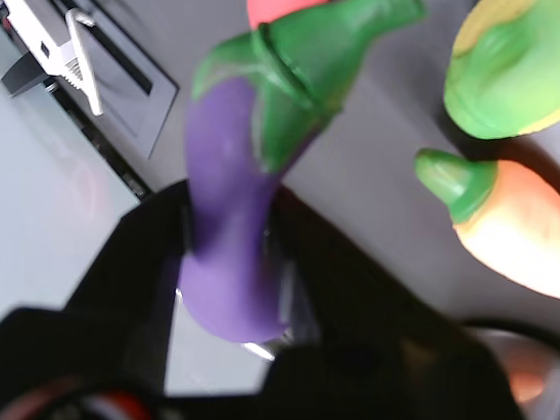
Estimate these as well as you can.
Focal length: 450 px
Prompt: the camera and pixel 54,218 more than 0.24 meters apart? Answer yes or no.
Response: Yes

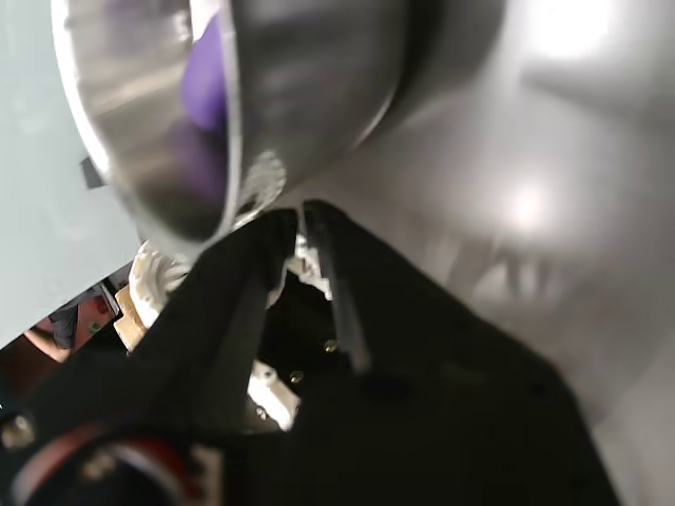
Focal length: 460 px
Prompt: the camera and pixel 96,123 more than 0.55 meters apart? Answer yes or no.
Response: No

